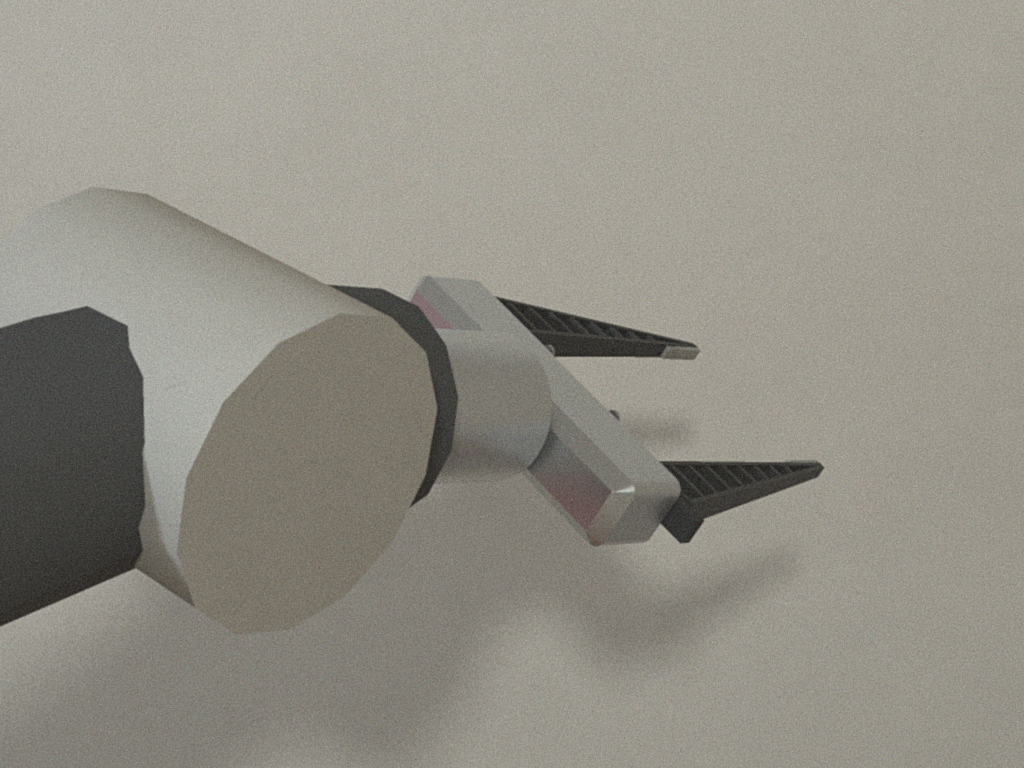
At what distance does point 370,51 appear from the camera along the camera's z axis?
2.880 feet

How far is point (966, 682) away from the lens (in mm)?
1085

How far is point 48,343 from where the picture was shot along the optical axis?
1.655ft

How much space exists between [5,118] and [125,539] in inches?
16.55

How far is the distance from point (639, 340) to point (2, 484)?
333 mm

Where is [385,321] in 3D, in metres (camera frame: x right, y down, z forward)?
(-0.032, -0.016, 0.527)

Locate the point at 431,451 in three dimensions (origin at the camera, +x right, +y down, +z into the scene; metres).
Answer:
(-0.022, 0.019, 0.585)

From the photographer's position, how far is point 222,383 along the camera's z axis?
1.631ft

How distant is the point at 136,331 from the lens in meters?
0.516

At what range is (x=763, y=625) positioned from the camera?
3.464 ft

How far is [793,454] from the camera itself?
1.002 m

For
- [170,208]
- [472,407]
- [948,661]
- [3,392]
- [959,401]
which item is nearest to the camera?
[3,392]

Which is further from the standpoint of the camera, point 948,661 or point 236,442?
point 948,661

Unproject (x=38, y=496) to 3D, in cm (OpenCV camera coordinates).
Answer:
(-10.9, 2.6, 48.1)

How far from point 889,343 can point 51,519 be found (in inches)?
22.26

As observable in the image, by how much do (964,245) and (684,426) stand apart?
15.4cm

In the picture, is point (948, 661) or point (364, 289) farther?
point (948, 661)

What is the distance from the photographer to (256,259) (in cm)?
54.4

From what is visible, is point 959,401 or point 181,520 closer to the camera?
point 181,520

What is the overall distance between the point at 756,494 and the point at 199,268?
0.828ft

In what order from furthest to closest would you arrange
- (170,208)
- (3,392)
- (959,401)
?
(959,401) → (170,208) → (3,392)

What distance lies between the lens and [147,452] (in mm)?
502

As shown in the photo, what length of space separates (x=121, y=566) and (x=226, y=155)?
40.6cm
